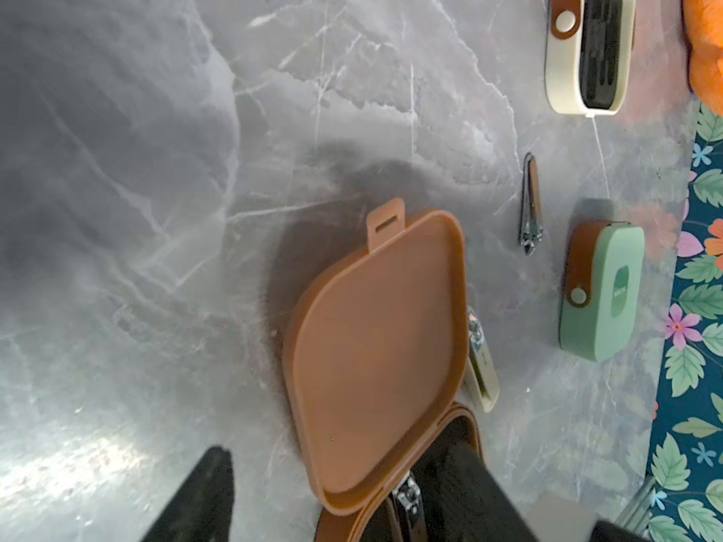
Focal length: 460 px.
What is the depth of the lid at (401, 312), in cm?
19.5
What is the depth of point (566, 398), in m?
0.406
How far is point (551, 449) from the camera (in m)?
0.395
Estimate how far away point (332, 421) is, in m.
0.190
